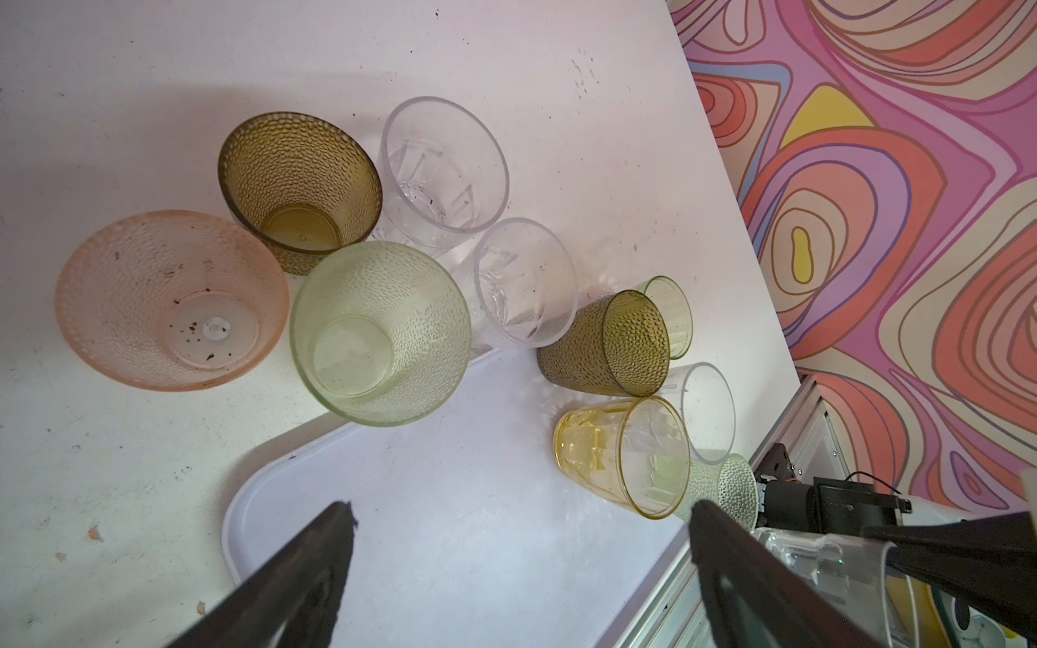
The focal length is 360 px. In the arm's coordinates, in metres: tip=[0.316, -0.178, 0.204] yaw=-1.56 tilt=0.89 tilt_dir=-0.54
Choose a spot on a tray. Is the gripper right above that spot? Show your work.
Tray: at (495, 557)
Spot straight below the gripper: (367, 462)
Error right in the image ≈ 0.101 m
Error up in the image ≈ -0.072 m
Image right, in the arm's axes = (cos(yaw), sin(yaw)) = (cos(-1.56), sin(-1.56)) = (0.011, -1.000)
Image up, in the arm's axes = (-sin(yaw), cos(yaw)) = (1.000, 0.011)
Move = error right × image right + error up × image up = 0.101 × (0.011, -1.000) + (-0.072) × (1.000, 0.011) = (-0.071, -0.102) m
New position = tip + move = (0.316, -0.178) + (-0.071, -0.102) = (0.245, -0.280) m
Distance to move = √((-0.071)² + (-0.102)²) = 0.124 m
Lined up (within 0.02 m)? 0.124 ≥ 0.02, so no
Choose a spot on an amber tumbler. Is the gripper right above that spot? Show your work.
Amber tumbler: at (610, 356)
Spot straight below the gripper: (367, 462)
Error right in the image ≈ 0.141 m
Error up in the image ≈ 0.066 m
Image right, in the arm's axes = (cos(yaw), sin(yaw)) = (cos(-1.56), sin(-1.56)) = (0.011, -1.000)
Image up, in the arm's axes = (-sin(yaw), cos(yaw)) = (1.000, 0.011)
Move = error right × image right + error up × image up = 0.141 × (0.011, -1.000) + 0.066 × (1.000, 0.011) = (0.068, -0.140) m
New position = tip + move = (0.316, -0.178) + (0.068, -0.140) = (0.384, -0.318) m
Distance to move = √(0.068² + (-0.140)²) = 0.156 m
Lined up (within 0.02 m)? 0.156 ≥ 0.02, so no
